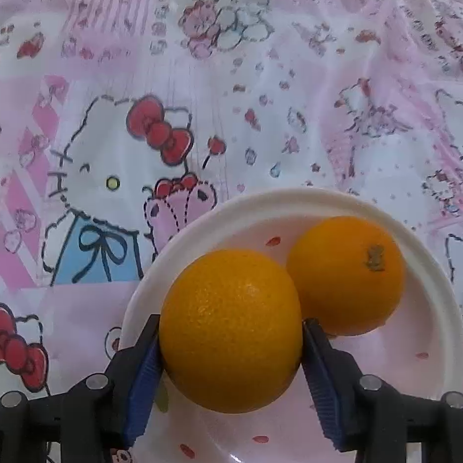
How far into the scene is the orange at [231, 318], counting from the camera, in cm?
8.8 centimetres.
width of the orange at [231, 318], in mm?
47 millimetres.
